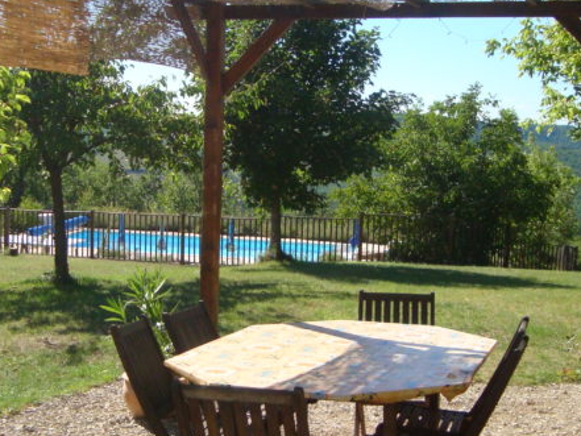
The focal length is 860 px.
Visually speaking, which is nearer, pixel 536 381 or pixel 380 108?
pixel 536 381

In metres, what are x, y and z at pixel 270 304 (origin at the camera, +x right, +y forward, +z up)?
(-0.26, 11.04, -1.13)

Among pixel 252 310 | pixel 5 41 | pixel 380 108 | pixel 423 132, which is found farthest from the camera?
pixel 423 132

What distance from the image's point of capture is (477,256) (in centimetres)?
1917

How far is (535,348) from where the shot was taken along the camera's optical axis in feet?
27.9

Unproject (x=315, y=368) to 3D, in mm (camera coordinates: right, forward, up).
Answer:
(111, 3815, -671)

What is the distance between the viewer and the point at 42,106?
1131cm

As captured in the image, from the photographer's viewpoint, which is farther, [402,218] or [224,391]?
[402,218]

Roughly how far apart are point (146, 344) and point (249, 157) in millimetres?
12653

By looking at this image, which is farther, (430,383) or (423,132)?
(423,132)

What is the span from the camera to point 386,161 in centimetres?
2239

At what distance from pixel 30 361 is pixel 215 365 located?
437 centimetres

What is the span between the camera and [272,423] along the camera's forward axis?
2.98 m

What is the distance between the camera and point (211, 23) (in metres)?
5.42

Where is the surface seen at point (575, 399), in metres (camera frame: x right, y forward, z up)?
(2.17, 6.62, -1.39)

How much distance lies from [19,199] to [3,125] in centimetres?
2182

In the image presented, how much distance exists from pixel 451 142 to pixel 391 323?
17.4 metres

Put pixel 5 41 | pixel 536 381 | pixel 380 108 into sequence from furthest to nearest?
1. pixel 380 108
2. pixel 536 381
3. pixel 5 41

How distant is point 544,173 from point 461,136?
3040 mm

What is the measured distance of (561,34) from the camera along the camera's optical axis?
49.9ft

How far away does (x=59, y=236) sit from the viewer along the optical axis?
41.9 feet

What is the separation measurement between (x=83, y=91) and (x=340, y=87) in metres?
6.89

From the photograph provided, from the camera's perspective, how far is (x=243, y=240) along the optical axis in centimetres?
2012
